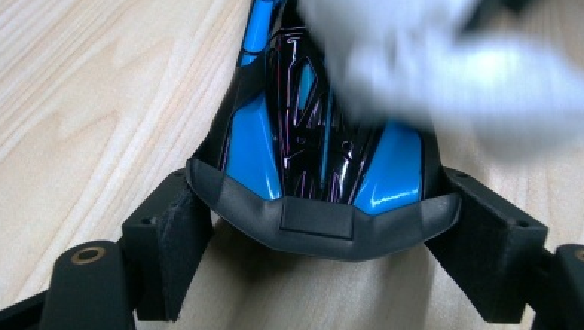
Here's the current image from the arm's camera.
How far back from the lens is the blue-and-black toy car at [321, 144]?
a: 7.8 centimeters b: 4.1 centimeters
a
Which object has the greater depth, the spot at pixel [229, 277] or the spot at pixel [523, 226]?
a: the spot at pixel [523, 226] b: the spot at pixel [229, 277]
b
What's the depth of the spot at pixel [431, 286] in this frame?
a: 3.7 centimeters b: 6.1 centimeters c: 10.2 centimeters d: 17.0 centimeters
c
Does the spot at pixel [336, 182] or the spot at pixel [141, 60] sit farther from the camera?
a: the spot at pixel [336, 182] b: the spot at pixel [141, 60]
b
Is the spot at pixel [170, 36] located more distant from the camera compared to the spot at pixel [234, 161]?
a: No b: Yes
b
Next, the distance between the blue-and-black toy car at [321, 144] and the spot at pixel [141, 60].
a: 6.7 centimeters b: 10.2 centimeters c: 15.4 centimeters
b
